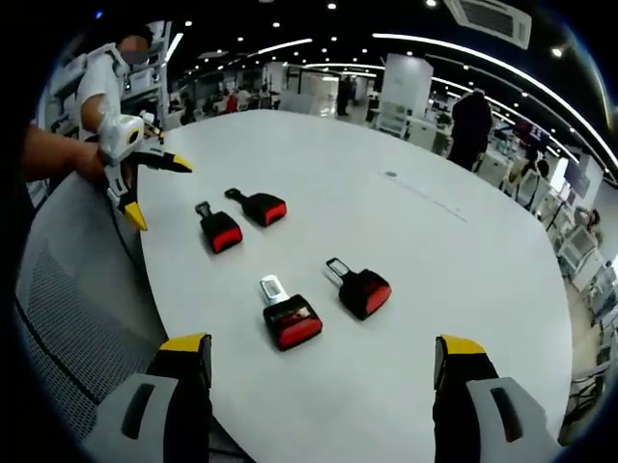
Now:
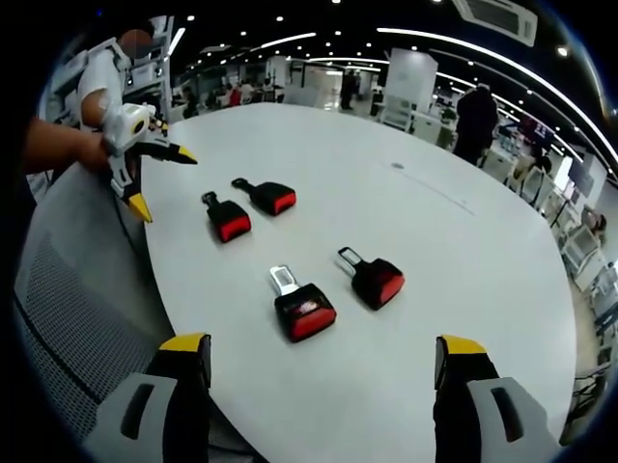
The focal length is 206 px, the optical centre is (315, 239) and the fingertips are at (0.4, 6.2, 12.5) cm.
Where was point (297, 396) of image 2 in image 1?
[285, 402]
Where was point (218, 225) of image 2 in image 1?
[211, 236]
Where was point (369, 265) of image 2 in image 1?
[356, 276]
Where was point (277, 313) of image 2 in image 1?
[266, 323]
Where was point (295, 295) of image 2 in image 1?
[283, 305]
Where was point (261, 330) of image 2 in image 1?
[251, 338]
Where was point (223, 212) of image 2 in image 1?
[216, 223]
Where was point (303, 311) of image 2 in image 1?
[291, 320]
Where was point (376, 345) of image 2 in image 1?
[362, 354]
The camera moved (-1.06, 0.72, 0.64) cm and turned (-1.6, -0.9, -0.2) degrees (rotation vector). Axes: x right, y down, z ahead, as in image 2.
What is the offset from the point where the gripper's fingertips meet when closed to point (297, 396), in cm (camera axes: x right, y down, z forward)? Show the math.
In image 1: (285, 402)
Lens distortion: too large to triangulate
Estimated depth ≈ 14.8 cm
Right of the camera ≈ -1.6 cm
Down from the camera ≈ 14.5 cm
Offset = (right, down, depth) - fingertips = (-1.6, 14.5, 14.8) - (0.4, 6.2, 12.5) = (-2.0, 8.3, 2.3) cm
Is that point where the fingertips would close? no
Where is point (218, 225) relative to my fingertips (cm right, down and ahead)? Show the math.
In image 1: (211, 236)
Lens distortion: small
Without the rotation = (211, 236) rotated by (1.6, 0.9, 0.2) degrees = (215, 230)
Shift in y = 230 - 225 = 5 px, too small to triangulate
Estimated depth ≈ 26.0 cm
Right of the camera ≈ -13.2 cm
Down from the camera ≈ -1.9 cm
Offset = (right, down, depth) - fingertips = (-13.2, -1.9, 26.0) - (0.4, 6.2, 12.5) = (-13.6, -8.1, 13.5) cm
Is that point where the fingertips would close? no
